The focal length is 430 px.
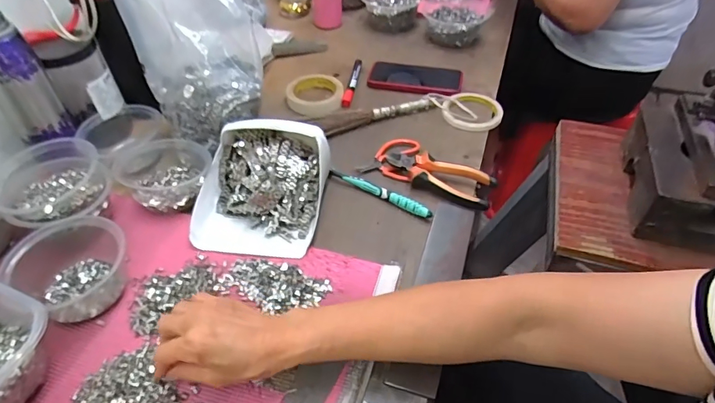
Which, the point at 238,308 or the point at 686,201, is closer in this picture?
the point at 238,308

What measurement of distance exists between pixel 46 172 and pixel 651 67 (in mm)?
1240

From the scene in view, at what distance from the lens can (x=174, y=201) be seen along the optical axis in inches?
22.00

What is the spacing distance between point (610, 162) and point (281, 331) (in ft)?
1.925

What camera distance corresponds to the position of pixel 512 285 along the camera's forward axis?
0.377m

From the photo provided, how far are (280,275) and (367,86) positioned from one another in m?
0.428

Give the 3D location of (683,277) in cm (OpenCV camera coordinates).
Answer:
(23.0, 5.3, 30.6)

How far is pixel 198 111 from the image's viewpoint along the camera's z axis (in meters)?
0.578

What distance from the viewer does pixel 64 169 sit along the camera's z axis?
0.543 m

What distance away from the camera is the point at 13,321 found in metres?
0.419

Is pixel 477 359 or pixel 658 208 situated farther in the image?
pixel 658 208

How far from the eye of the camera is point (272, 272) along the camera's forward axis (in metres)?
0.485

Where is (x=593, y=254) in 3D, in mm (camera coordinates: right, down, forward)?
(310, 70, 570)

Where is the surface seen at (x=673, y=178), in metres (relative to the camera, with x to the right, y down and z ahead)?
(0.402, -0.029, 0.552)

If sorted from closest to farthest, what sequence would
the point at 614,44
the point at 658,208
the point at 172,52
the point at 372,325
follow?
the point at 372,325 → the point at 658,208 → the point at 172,52 → the point at 614,44

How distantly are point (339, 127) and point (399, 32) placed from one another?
0.374 metres

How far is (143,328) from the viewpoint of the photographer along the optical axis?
448 mm

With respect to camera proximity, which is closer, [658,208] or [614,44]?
[658,208]

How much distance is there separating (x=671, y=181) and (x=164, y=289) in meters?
0.621

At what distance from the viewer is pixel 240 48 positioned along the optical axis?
638mm

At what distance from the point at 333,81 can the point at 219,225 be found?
0.356 meters

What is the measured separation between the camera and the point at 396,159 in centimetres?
61.0

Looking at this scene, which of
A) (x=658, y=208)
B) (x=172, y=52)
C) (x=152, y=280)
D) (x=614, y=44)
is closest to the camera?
(x=152, y=280)
